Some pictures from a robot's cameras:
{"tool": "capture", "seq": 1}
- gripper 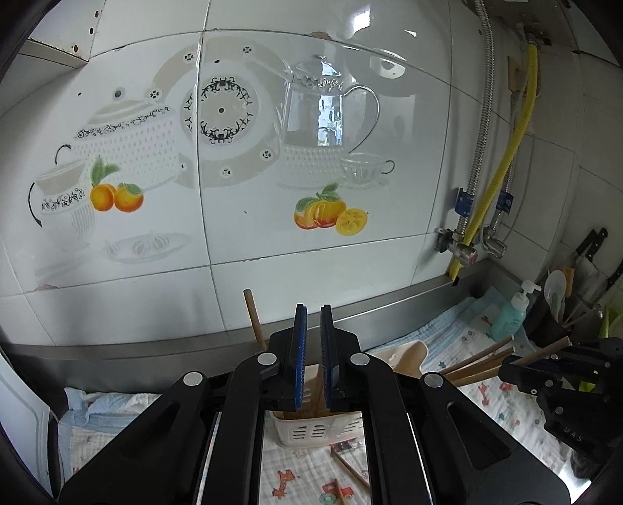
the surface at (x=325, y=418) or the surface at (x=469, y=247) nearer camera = The surface at (x=325, y=418).
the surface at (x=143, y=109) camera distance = 147 millimetres.
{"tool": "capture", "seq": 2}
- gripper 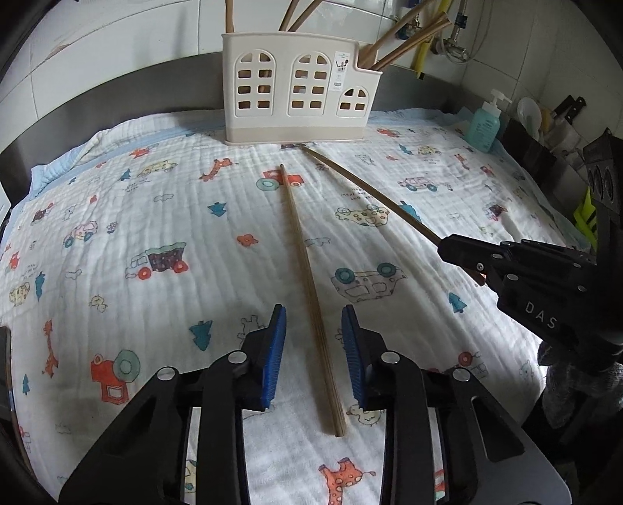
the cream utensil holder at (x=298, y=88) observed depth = 223 millimetres.
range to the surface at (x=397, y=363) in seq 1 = 286 millimetres.
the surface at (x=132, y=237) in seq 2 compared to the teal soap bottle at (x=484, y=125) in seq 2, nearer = The surface at (x=132, y=237) in seq 2.
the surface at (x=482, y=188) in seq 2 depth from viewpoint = 289 millimetres.
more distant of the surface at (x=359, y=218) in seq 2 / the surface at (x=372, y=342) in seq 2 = The surface at (x=359, y=218) in seq 2.
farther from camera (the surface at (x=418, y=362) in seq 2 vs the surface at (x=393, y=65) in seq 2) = The surface at (x=393, y=65) in seq 2.
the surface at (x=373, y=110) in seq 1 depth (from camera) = 235 millimetres.
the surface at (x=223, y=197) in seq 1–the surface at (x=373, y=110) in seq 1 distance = 192 millimetres.
